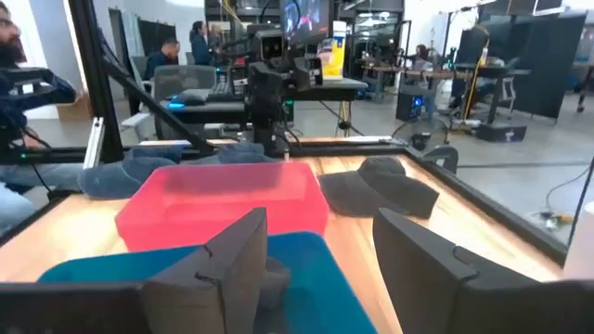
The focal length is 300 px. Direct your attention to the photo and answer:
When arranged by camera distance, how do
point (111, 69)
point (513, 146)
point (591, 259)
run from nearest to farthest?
point (591, 259)
point (111, 69)
point (513, 146)

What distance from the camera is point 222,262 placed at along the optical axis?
0.066 meters

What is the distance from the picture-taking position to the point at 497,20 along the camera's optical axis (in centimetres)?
462.8

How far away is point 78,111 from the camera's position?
3864 mm

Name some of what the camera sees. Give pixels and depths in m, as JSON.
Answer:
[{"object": "grey cap", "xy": [386, 189], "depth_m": 0.499}]

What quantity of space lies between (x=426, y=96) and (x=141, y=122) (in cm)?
394.2

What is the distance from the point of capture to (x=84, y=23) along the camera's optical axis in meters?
0.592

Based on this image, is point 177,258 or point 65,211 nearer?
point 177,258

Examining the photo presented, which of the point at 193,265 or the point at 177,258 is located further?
the point at 177,258

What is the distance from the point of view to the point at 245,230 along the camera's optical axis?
0.084m

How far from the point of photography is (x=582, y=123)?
4832mm

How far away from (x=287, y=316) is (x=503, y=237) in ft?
1.148

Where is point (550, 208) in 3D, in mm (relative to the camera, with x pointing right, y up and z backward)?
(1963, -300, -2277)

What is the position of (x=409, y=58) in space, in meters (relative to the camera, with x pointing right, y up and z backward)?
(1.803, 1.717, -4.673)

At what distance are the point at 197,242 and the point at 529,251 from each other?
1.433 ft

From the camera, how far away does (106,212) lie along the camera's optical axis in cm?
49.1

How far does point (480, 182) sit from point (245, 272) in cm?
315.3

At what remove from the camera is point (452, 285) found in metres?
0.062
